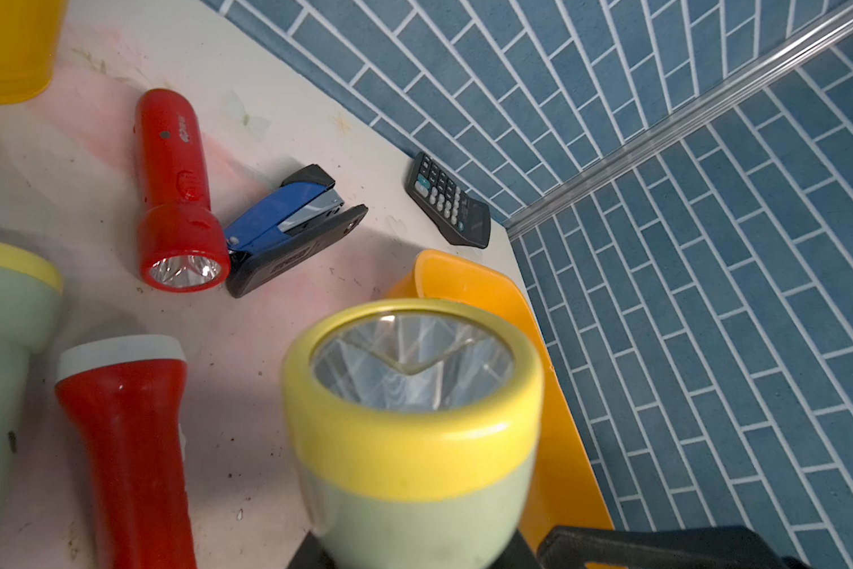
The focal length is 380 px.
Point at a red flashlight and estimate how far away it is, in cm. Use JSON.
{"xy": [182, 237], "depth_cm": 20.6}
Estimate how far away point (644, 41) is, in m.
0.529
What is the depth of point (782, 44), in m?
0.573
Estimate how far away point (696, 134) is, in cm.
65.4
